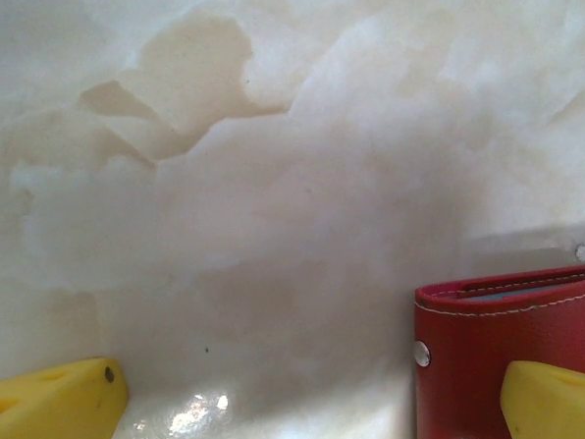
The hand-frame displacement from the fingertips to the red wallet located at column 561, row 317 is 6.4 cm right, 1.0 cm up and 1.0 cm forward.
